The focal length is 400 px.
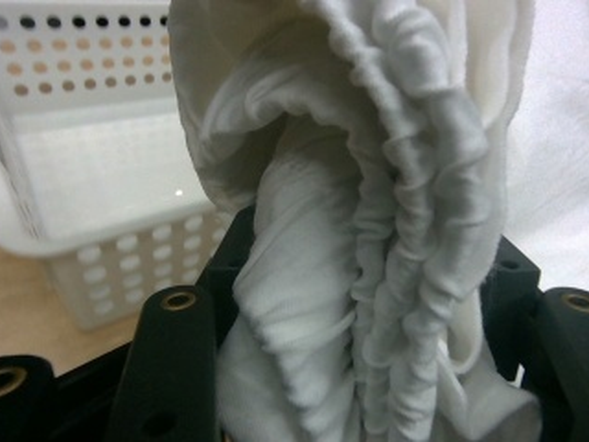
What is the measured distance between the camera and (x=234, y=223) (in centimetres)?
9.6

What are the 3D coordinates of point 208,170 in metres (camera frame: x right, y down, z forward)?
(-0.020, -0.012, 0.098)

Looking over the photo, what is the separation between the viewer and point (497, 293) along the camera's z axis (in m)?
0.073

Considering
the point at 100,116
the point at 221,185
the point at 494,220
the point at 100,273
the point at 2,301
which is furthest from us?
the point at 100,116

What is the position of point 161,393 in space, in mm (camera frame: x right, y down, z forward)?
(-18, 23, 54)

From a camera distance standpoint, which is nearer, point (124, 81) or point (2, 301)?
point (2, 301)

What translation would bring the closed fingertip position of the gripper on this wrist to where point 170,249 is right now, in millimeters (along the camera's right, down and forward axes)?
(-75, 6, 80)

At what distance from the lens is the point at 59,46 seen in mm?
290

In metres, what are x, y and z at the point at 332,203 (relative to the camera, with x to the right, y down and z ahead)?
(0.007, -0.003, 0.075)

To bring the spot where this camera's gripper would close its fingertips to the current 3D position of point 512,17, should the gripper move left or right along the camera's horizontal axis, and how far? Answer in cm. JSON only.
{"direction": "right", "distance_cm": 1.8}

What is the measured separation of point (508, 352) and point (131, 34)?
332mm

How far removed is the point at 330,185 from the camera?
75 mm

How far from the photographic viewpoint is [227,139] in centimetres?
8.7

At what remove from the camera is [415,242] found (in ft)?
0.201

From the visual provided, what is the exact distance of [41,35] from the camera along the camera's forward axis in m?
0.280

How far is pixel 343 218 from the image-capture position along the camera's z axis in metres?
0.074

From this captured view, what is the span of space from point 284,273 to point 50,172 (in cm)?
27.0

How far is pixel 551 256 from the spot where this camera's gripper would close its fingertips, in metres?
0.062

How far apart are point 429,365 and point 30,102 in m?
0.341

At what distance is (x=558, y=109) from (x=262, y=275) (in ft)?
0.378

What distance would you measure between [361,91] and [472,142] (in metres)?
0.020

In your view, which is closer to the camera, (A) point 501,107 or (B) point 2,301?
(A) point 501,107

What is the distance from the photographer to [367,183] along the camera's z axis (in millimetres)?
68

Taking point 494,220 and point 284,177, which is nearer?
point 494,220

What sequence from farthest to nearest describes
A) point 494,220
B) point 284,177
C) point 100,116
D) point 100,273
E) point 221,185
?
point 100,116 → point 100,273 → point 221,185 → point 284,177 → point 494,220

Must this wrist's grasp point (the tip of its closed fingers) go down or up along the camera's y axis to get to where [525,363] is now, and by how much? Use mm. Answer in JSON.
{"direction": "down", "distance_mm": 19}

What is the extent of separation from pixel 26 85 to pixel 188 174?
0.127 metres
